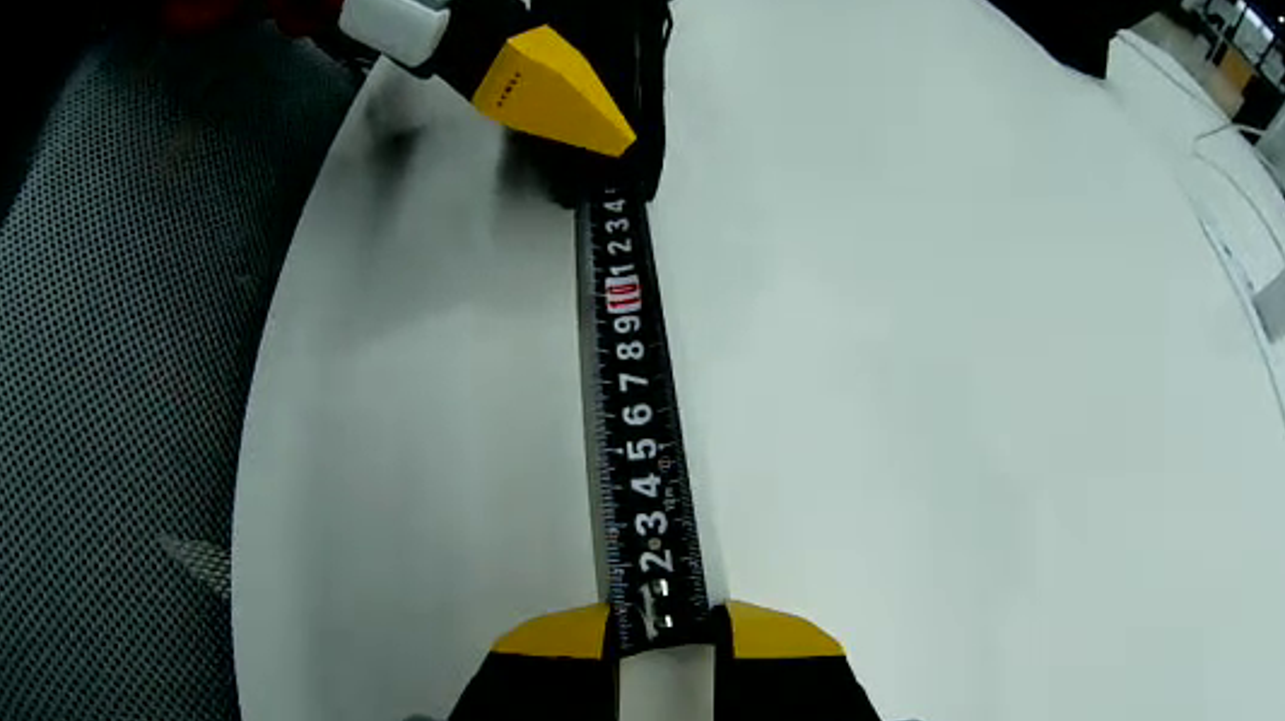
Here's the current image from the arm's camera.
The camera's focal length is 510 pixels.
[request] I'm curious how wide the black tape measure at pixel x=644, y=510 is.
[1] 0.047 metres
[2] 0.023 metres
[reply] [2]
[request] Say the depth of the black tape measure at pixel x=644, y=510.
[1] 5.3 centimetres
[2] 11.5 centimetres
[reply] [2]
